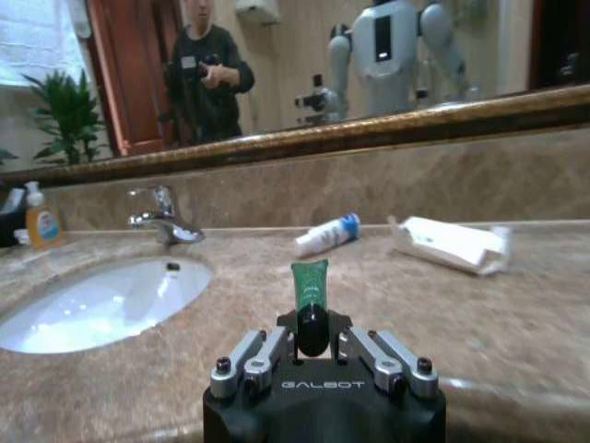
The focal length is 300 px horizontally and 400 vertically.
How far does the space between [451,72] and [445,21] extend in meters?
0.163

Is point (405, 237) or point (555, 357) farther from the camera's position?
point (405, 237)

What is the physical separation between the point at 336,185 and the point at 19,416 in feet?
1.901

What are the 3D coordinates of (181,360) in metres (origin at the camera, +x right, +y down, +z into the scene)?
(-0.150, 0.127, 0.383)

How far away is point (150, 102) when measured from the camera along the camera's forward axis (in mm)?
2318

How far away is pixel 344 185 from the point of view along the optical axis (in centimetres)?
67.9

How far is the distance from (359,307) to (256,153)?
1.414ft

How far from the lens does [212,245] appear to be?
0.734 m

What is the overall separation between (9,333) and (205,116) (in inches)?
52.38

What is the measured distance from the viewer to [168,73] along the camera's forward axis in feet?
5.489

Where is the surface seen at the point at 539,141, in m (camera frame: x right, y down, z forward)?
(0.429, -0.114, 0.530)

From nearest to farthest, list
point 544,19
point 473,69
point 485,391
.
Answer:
point 485,391, point 544,19, point 473,69

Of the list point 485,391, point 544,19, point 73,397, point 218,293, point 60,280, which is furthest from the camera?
point 544,19

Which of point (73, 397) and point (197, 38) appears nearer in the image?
point (73, 397)

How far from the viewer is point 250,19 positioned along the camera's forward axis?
2569 millimetres

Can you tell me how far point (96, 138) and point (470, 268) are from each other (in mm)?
1418

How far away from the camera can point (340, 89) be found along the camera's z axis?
1.531 meters

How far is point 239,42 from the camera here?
242.5 centimetres

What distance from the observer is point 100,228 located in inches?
40.65

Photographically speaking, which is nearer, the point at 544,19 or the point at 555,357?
the point at 555,357

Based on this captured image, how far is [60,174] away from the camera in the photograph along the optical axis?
1.033 m

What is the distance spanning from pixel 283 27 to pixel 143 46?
4.177ft

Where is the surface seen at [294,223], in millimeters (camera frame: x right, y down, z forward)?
(-10, -7, 742)
